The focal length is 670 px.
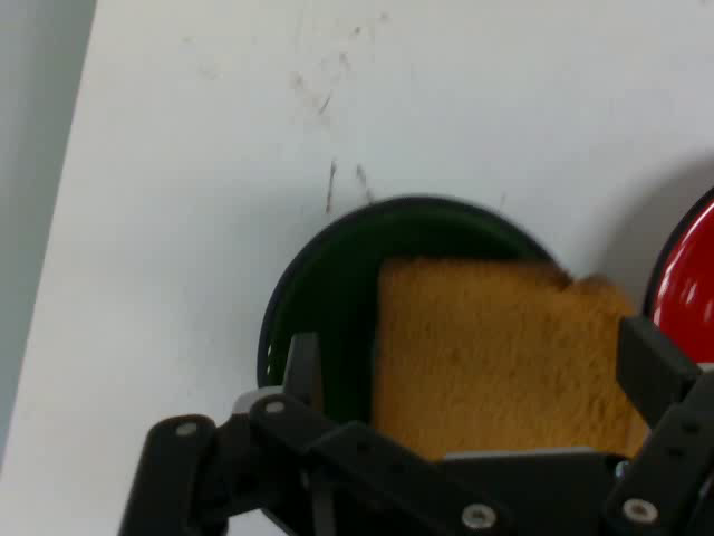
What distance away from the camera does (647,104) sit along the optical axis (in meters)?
0.339

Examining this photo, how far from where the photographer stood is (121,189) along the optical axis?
423 mm

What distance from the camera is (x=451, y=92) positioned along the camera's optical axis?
1.207 ft

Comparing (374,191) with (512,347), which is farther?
(374,191)

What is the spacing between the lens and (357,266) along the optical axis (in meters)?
0.329

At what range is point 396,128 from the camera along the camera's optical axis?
375mm

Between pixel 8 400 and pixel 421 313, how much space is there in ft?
1.155

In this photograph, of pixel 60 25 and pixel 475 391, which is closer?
pixel 475 391

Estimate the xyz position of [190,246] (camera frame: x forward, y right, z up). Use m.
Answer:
(0.405, -0.100, 0.013)

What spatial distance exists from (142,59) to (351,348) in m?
0.236

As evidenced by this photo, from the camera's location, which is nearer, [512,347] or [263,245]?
[512,347]

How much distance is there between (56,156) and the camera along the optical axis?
0.476 metres

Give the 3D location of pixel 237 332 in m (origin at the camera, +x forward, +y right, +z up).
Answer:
(0.393, -0.070, -0.038)

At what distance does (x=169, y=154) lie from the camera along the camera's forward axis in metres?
0.415

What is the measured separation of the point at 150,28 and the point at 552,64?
25.0 cm

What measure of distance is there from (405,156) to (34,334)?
0.859 ft

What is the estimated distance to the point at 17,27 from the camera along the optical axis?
47.2 cm

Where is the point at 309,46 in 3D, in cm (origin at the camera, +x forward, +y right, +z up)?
(39.4, -2.8, 12.8)

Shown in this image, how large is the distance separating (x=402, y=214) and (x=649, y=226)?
125 mm

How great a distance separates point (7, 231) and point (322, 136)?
0.259 m

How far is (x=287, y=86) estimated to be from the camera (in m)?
0.396
